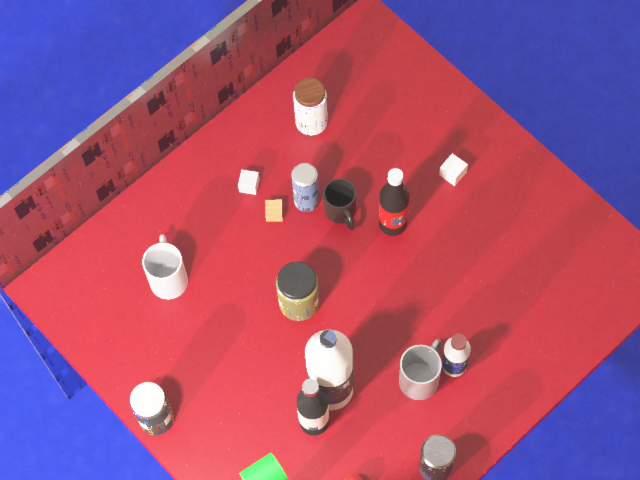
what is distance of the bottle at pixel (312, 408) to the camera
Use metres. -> About 2.66 m
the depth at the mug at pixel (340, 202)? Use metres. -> About 3.00 m
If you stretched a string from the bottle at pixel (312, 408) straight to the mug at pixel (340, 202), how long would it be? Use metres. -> About 0.52 m
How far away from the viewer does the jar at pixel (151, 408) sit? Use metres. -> About 2.69 m
